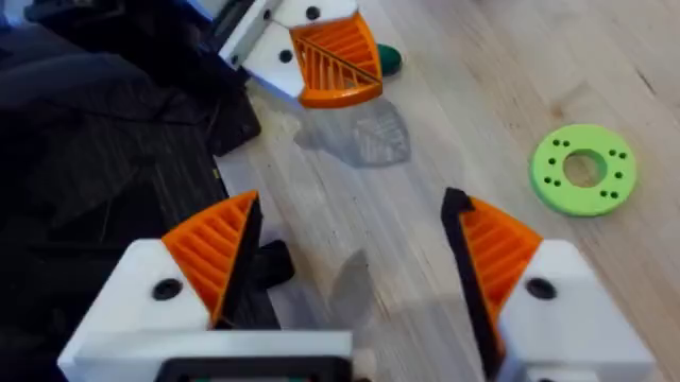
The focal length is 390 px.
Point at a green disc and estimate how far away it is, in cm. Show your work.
Pixel: (579, 139)
Edge pixels: (583, 124), (583, 215)
Size in the image = 215 - 124 = 91 px
Real size: about 8.8 cm
Depth = focal length * real size / size in the image = 390 * 8.8 / 91 = 37.7 cm
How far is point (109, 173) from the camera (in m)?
1.626
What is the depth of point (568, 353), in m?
0.107
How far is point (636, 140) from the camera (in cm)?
37.6
